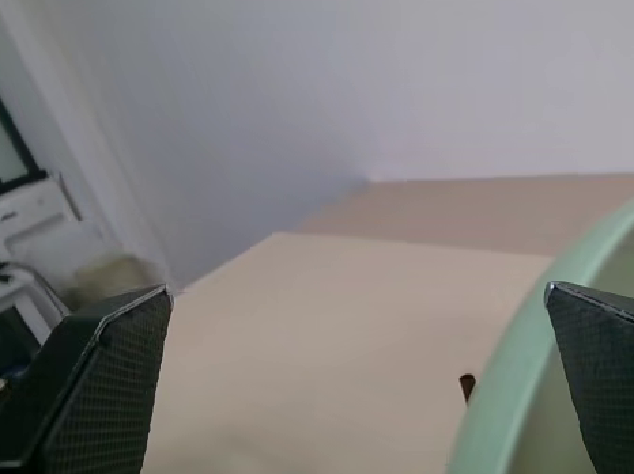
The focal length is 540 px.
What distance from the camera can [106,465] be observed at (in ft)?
0.225

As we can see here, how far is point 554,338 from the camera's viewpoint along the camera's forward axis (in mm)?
98

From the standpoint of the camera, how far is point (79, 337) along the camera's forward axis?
7.0 centimetres

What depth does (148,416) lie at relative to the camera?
0.282 ft

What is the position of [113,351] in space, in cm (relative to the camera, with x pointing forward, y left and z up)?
(7.2, 2.8, -1.6)

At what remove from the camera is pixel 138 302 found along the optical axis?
8.6cm

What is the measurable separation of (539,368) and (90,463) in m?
0.075

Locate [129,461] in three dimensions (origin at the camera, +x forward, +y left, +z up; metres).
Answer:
(0.076, 0.027, -0.033)

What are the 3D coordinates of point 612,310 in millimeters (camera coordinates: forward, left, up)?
(81, -45, -11)

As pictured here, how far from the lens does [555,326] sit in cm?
9.8

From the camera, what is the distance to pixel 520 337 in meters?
0.102

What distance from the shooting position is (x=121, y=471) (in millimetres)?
73

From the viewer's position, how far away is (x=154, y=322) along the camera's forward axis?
0.092 metres
